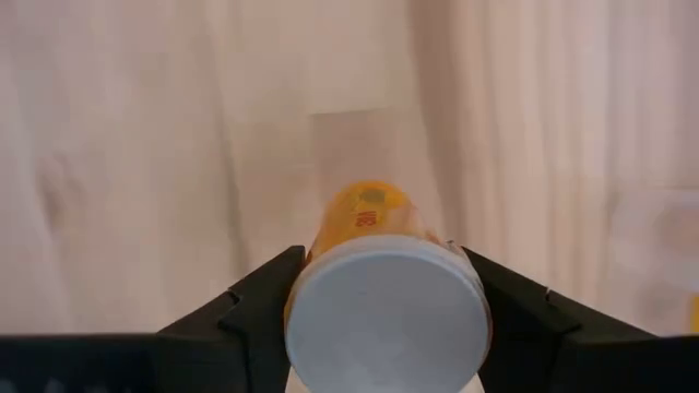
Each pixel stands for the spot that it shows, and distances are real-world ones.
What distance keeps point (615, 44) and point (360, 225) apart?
0.264 meters

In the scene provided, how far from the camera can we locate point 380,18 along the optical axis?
199 mm

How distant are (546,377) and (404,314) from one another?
27mm

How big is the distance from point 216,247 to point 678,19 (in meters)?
0.346

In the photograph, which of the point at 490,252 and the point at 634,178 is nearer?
the point at 490,252

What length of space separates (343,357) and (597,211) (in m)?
0.253

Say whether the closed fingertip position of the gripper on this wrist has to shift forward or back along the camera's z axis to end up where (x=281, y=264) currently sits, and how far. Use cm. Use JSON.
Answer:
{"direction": "back", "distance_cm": 1.9}

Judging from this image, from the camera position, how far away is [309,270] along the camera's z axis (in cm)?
7.2

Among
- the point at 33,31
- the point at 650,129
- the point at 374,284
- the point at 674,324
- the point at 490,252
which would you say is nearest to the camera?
the point at 374,284

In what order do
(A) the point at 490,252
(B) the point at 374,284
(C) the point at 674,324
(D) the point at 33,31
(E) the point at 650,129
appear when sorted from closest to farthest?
(B) the point at 374,284 → (D) the point at 33,31 → (A) the point at 490,252 → (E) the point at 650,129 → (C) the point at 674,324

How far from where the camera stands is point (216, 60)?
7.14 inches

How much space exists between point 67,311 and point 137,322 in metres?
0.033

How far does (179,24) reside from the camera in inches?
6.91

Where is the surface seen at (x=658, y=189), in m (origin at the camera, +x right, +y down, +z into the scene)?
(0.232, -0.006, 0.262)

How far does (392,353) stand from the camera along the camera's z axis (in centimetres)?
7.4

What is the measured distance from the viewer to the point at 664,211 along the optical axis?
10.46 inches

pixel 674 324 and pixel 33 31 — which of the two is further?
pixel 674 324

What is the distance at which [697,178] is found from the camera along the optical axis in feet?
0.887

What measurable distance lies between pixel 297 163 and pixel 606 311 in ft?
0.833

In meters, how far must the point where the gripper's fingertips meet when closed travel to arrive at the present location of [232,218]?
0.110

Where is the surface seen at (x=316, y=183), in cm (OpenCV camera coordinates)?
(-1.8, -0.8, 20.0)

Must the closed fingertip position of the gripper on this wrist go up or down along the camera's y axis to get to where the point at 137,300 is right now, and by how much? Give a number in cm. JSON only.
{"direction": "down", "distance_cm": 3.5}

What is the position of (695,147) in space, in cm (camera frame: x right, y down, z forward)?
(26.3, -3.8, 26.6)

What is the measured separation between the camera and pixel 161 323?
0.188 metres

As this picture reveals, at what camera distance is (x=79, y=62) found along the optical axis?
16.7cm

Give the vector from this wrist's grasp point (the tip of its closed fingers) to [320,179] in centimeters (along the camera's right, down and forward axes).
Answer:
(-2.6, -2.9, 9.2)
